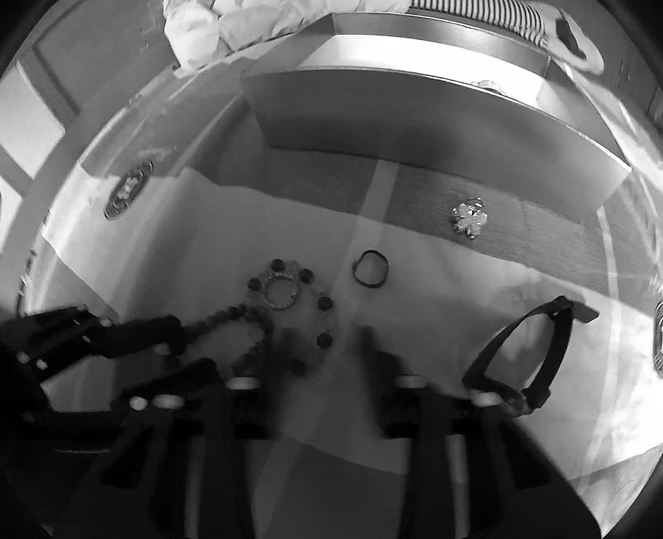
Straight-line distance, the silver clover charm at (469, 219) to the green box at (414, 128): 6.4 centimetres.
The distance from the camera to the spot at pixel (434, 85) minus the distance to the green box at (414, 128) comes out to -3.3 centimetres.
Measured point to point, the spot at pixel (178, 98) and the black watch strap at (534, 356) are 51.9 centimetres apart.
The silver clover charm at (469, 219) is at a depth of 12.8 centimetres.
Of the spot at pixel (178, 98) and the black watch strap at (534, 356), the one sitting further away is the spot at pixel (178, 98).
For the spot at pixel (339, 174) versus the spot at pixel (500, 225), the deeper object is the spot at pixel (339, 174).
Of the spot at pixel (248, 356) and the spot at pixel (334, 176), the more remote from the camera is the spot at pixel (334, 176).
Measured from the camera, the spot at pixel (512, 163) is 12.0 centimetres away.
